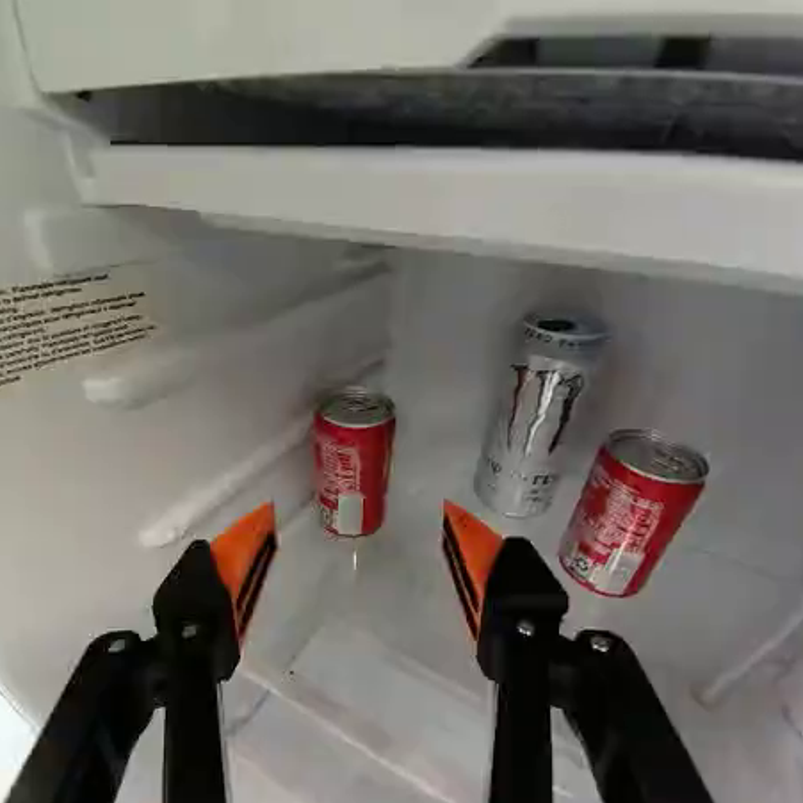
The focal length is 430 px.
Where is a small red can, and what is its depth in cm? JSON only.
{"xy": [355, 463], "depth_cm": 28.5}
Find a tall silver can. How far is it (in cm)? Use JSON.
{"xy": [538, 419], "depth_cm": 29.5}
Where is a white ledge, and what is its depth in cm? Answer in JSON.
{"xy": [481, 230], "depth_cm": 9.2}
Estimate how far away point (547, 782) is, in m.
0.086
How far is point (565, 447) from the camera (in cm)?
31.0
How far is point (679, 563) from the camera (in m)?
0.358
